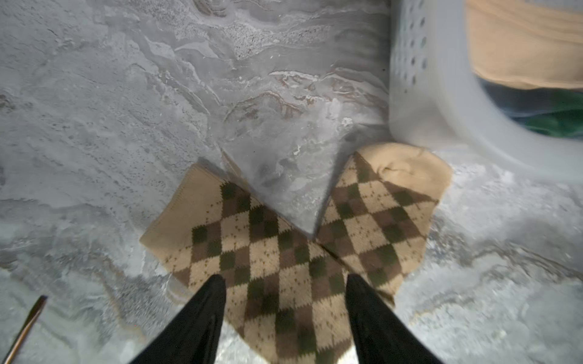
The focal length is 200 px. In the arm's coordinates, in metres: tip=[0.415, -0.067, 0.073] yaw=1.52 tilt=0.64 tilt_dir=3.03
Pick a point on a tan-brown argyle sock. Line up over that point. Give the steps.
Tan-brown argyle sock: pixel (283, 240)
Going straight down, the gripper lands at: (284, 260)
Offset right in the picture ≈ -0.001 m
Offset up in the picture ≈ 0.013 m
Picture right, in the arm's axes = (cos(yaw), sin(yaw)) = (cos(1.52), sin(1.52)) = (0.051, 0.999)
Picture up, in the arm's axes = (-sin(yaw), cos(yaw)) = (-0.999, 0.051)
Move = offset right × picture right + offset up × picture up = -0.001 × (0.051, 0.999) + 0.013 × (-0.999, 0.051) = (-0.013, 0.000) m
Target = tip + move = (0.415, -0.067) + (-0.013, 0.000) = (0.402, -0.067) m
Distance to move = √((-0.013)² + 0.000²) = 0.013 m
Lined up already (within 0.02 m)? 0.013 < 0.02, so yes
